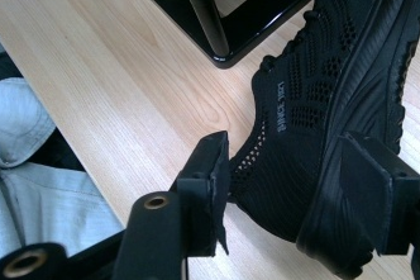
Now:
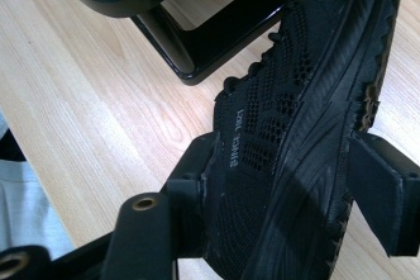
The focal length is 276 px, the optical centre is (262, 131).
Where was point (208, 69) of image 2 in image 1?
[240, 52]
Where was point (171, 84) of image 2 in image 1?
[205, 68]
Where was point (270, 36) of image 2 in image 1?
[305, 14]
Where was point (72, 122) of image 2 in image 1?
[111, 108]
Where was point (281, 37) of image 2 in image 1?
[317, 14]
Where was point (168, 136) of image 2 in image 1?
[205, 117]
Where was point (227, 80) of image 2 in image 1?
[265, 58]
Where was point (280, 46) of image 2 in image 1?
[317, 22]
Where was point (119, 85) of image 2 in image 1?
[154, 72]
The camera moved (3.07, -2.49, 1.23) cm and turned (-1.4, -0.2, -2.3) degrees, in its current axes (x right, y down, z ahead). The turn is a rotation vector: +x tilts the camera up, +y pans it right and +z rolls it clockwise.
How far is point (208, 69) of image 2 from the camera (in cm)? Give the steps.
Match in image 1: (240, 52)
Lens distortion: small
Corrected for the turn = (240, 52) rotated by (1.4, 0.2, 2.3) degrees = (244, 44)
Shift in x = 244 - 208 = 36 px
Pixels from centre = 244 - 262 = -18 px
Depth = (focal length * move right - pixels from centre * move ahead) / shift = (276 * 3.07 - (-18) * 1.23) / 36 = (847.32 - (-22.14)) / 36 = 869.46 / 36 = 24.2 cm
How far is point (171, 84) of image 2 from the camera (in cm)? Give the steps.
Match in image 1: (205, 68)
Lens distortion: small
Corrected for the turn = (205, 68) rotated by (1.4, 0.2, 2.3) degrees = (208, 59)
Shift in x = 208 - 171 = 37 px
Pixels from centre = 208 - 262 = -54 px
Depth = (focal length * move right - pixels from centre * move ahead) / shift = (276 * 3.07 - (-54) * 1.23) / 37 = (847.32 - (-66.42)) / 37 = 913.74 / 37 = 24.7 cm
